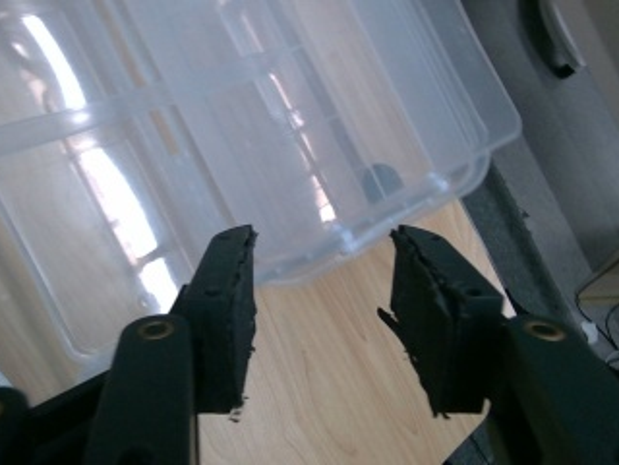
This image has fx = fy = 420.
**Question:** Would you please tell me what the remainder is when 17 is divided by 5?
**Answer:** The remainder is 2.

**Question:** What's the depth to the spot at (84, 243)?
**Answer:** 0.291 meters

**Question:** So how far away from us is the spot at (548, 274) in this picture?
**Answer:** 1.348 meters

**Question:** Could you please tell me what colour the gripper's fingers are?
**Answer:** The gripper's fingers are black.

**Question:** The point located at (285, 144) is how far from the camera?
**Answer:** 0.370 meters

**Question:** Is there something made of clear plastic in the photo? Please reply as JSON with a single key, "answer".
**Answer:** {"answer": "yes"}

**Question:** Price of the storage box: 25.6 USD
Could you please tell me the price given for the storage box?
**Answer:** 25.6 USD

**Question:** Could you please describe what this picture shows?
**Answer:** A dark two-fingered gripper is held above a light wooden surface, with a clear plastic container or lid lying in front of it.

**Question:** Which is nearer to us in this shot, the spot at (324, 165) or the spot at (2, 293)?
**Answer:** The spot at (2, 293)

